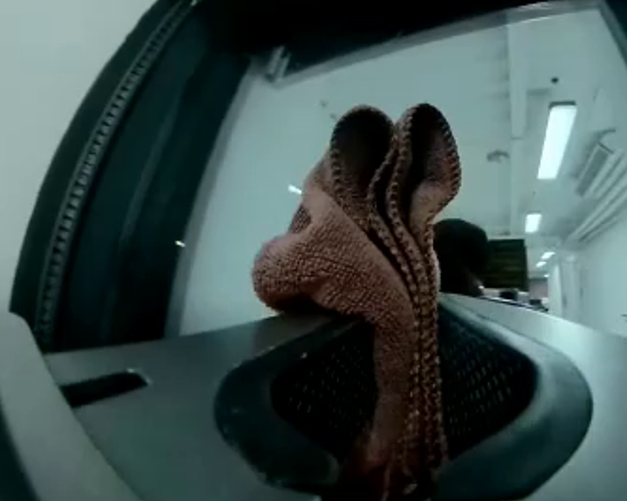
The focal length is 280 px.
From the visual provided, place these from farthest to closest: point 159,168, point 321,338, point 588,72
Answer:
point 588,72
point 159,168
point 321,338

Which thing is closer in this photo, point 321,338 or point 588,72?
point 321,338

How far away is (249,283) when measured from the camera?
25.45 inches

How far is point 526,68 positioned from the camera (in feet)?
3.657

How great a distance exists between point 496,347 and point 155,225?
48.8cm

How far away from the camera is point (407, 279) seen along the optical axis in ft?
0.300

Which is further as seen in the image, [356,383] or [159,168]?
[159,168]

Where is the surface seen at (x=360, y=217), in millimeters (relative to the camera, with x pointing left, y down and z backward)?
(-15, -11, -95)

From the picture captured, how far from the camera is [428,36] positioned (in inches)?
14.34

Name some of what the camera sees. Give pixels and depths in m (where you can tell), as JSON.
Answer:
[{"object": "cloth", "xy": [375, 247], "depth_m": 0.091}, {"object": "dark rubber seal", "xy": [93, 191]}, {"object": "glass", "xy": [563, 191]}]

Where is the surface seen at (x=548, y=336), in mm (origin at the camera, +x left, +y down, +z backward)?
(-58, 27, -60)

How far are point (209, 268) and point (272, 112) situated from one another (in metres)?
0.368

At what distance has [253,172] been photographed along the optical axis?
0.620 meters

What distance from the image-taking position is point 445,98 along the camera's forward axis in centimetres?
171.9

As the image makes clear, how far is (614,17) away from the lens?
13.2 cm

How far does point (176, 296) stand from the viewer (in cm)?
49.7

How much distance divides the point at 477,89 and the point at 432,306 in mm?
2097

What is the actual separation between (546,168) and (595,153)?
0.565 meters
